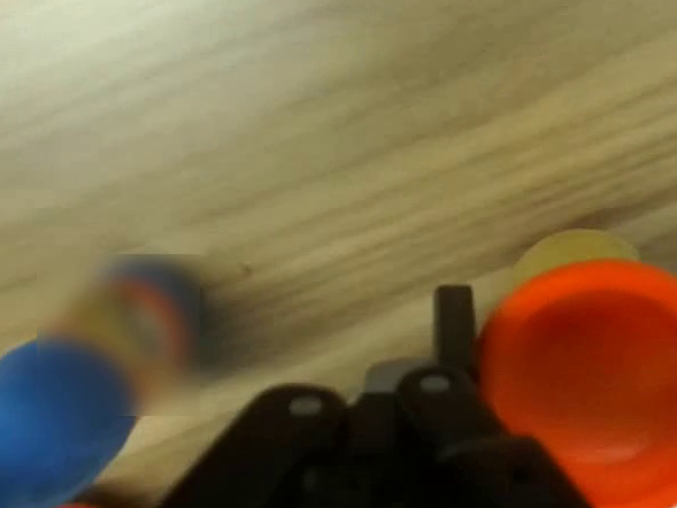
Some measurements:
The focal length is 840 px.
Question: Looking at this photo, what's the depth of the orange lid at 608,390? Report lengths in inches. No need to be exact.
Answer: Roughly 6 in.

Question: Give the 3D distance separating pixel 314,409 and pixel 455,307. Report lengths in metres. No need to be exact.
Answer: Close to 0.04 m.

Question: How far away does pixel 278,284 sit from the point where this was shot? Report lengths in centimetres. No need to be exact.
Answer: Estimated at 24 cm.

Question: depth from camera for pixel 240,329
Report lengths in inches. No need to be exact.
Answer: Looks like 10 in.

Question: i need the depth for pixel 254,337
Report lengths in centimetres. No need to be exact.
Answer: That's 24 cm.

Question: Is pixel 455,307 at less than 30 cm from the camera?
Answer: yep

